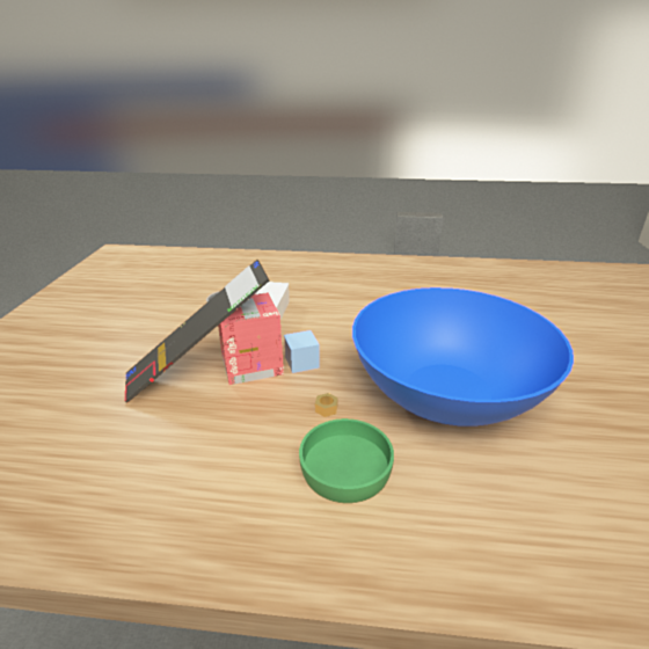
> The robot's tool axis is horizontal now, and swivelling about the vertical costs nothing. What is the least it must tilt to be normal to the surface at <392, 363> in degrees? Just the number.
51
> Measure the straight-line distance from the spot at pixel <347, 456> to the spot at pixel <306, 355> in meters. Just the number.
0.126
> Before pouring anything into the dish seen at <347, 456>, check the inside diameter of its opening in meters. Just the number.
0.067
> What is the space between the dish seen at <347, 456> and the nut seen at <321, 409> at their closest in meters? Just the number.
0.024
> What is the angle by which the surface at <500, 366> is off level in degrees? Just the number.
39
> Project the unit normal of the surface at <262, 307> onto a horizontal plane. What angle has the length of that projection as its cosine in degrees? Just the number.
90
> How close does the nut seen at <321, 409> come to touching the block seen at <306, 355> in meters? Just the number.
0.053
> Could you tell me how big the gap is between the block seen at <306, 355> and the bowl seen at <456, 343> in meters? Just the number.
0.046
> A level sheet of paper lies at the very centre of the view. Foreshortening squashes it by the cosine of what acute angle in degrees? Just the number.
60
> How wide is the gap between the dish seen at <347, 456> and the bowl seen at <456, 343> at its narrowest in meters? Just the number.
0.027
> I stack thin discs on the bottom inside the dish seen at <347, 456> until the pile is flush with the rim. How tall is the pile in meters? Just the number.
0.015
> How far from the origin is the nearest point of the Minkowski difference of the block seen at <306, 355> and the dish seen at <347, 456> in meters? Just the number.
0.097
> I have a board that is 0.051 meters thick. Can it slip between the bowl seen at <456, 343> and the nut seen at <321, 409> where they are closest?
No
